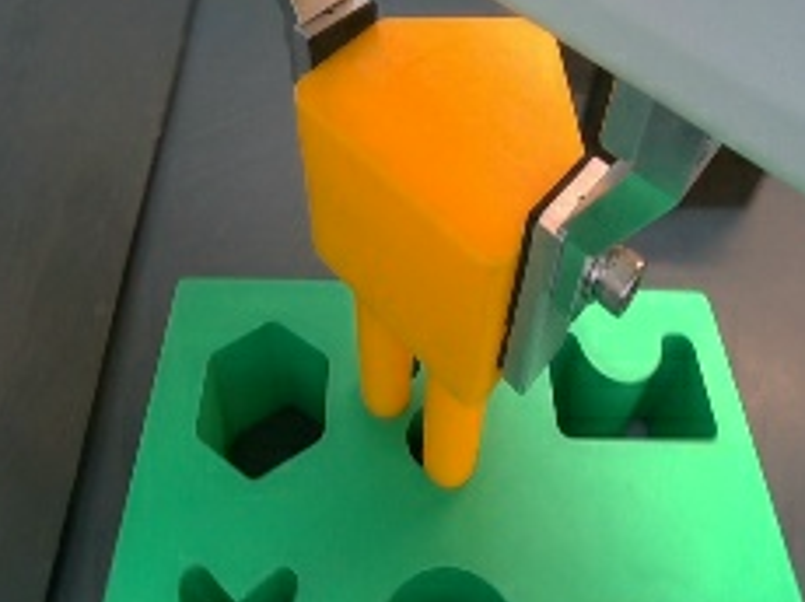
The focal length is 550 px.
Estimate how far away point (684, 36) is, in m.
0.063
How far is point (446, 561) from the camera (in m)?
0.184
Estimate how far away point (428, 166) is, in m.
0.117
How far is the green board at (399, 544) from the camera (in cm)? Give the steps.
Physical span ≈ 22.8 cm
Edge pixels: (120, 544), (782, 544)
Span in pixels = 782 - 120 = 662 px
Distance = focal length · physical span / span in pixels = 550 · 22.8 / 662 = 18.9 cm
